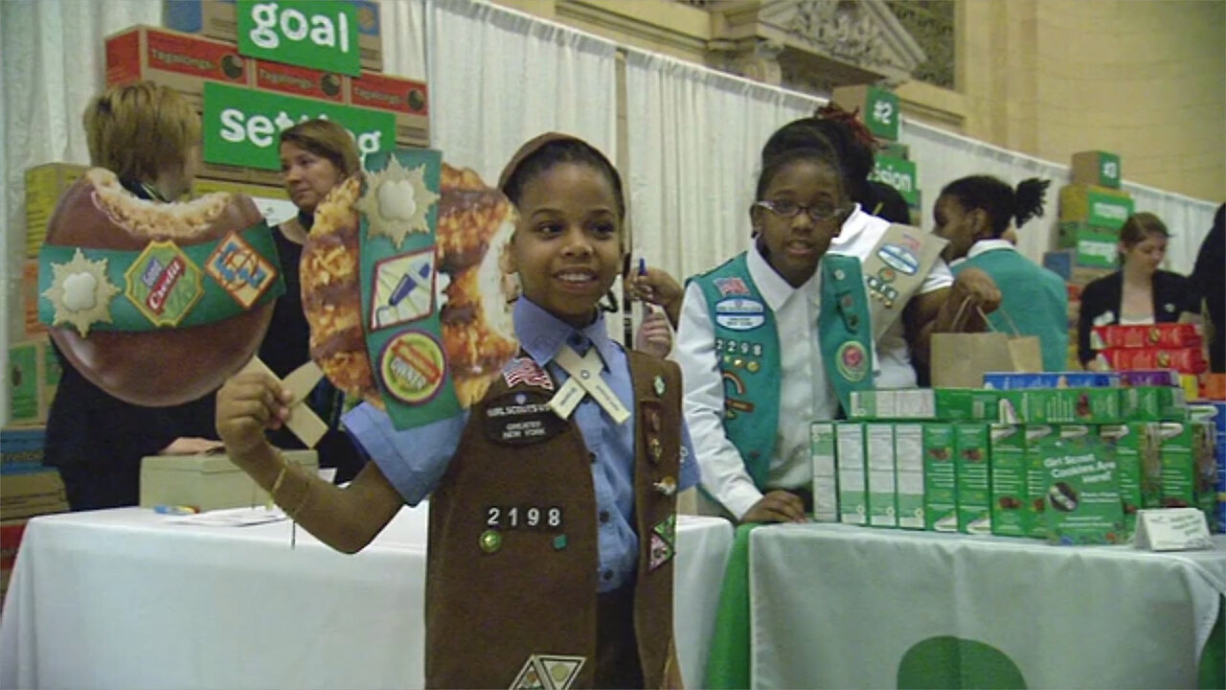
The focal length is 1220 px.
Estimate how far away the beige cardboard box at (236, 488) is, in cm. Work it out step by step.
Opposite edges: (139, 476), (319, 469)
Real size ≈ 33.3 cm
Size in pixels = sqrt((319 - 139)^2 + (476 - 469)^2) = 180 px
Depth = focal length * real size / size in pixels = 1220 * 33.3 / 180 = 225.7 cm
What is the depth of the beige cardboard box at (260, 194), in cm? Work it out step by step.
Opposite edges: (194, 195), (291, 201)
Real size ≈ 28.7 cm
Size in pixels = sqrt((291 - 194)^2 + (201 - 195)^2) = 97 px
Depth = focal length * real size / size in pixels = 1220 * 28.7 / 97 = 361.0 cm
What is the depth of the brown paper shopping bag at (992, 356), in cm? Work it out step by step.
Opposite edges: (929, 361), (1041, 359)
Real size ≈ 19.5 cm
Size in pixels = sqrt((1041 - 929)^2 + (361 - 359)^2) = 112 px
Depth = focal length * real size / size in pixels = 1220 * 19.5 / 112 = 212.4 cm
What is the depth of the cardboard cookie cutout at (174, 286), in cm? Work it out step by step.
Opposite edges: (36, 286), (282, 286)
Real size ≈ 29.4 cm
Size in pixels = 282 - 36 = 246 px
Depth = focal length * real size / size in pixels = 1220 * 29.4 / 246 = 145.8 cm
